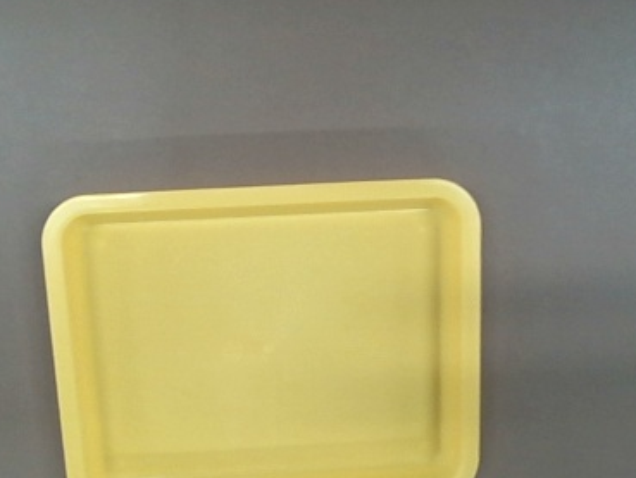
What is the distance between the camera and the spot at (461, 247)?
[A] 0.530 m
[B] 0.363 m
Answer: A
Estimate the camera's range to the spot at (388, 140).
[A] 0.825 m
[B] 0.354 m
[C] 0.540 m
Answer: C
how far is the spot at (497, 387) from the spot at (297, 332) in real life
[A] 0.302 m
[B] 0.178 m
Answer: B
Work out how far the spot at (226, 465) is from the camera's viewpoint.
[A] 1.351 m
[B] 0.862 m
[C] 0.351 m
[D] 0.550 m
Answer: D
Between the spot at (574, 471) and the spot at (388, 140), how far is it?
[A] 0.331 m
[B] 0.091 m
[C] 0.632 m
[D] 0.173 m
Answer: A
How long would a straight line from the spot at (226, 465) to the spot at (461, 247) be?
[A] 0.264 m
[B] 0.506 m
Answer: A
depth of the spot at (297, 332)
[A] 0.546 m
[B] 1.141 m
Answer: A
